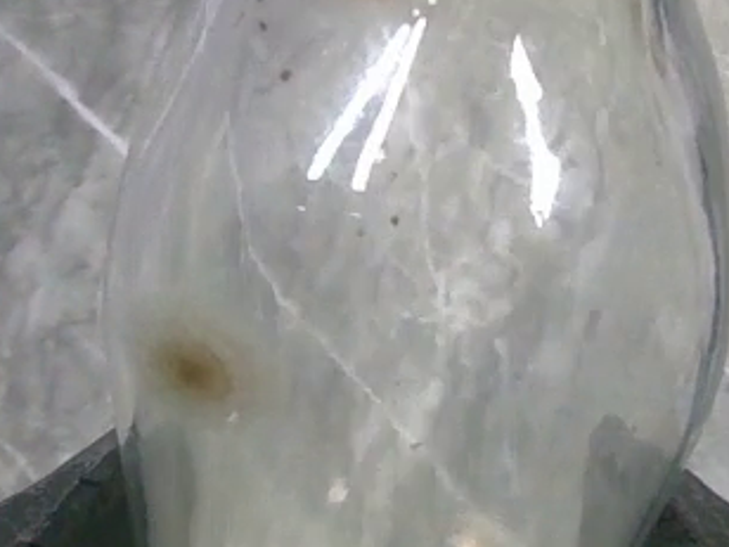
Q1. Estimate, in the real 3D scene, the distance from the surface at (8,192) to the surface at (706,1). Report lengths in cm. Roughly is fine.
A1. about 21 cm

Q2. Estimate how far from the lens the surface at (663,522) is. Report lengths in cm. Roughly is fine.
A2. about 11 cm

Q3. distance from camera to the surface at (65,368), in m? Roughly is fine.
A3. about 0.27 m

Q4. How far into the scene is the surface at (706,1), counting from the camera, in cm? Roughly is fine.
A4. about 31 cm

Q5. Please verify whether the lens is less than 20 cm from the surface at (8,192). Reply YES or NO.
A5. NO

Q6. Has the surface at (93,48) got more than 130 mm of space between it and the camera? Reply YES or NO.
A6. YES

